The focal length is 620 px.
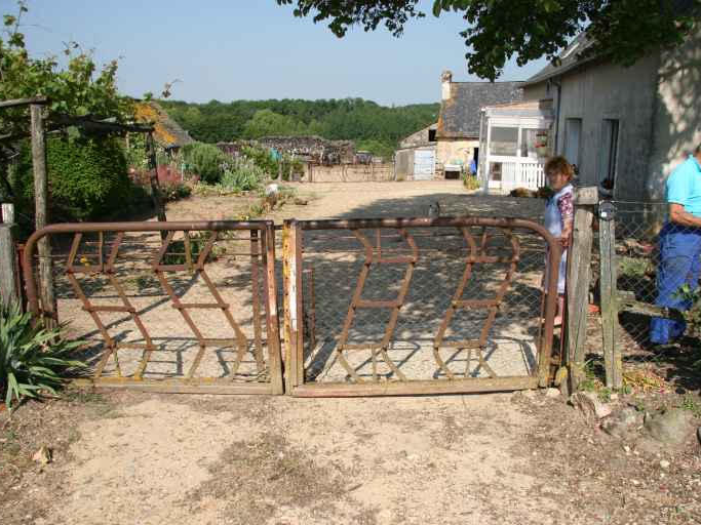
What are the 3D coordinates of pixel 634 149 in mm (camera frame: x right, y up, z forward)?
(4626, 1845, 9945)

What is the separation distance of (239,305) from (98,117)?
10.3 ft

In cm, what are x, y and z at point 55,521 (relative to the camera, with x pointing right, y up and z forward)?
(-143, -126, 304)

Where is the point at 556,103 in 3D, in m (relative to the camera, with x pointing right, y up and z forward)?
(5.69, 4.40, 16.91)

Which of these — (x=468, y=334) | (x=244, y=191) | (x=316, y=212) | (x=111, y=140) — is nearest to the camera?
(x=468, y=334)

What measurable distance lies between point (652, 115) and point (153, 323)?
7793 millimetres

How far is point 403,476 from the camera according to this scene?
3342 mm

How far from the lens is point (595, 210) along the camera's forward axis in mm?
4035

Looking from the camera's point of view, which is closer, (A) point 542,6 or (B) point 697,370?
(B) point 697,370

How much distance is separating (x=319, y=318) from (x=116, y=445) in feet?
8.69

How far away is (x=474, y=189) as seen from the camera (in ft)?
72.6

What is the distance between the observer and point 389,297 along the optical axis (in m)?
6.74

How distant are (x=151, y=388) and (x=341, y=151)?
4418 centimetres

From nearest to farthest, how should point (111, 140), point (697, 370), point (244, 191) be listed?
point (697, 370) → point (111, 140) → point (244, 191)

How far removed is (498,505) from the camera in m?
3.08

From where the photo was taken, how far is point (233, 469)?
345cm

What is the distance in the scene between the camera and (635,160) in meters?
9.91

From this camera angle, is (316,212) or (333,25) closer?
(333,25)

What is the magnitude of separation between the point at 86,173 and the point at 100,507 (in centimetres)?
901

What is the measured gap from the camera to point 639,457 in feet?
11.3

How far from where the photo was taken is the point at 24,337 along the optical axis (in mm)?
4223

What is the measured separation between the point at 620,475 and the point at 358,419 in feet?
5.11

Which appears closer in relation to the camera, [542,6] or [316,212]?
[542,6]
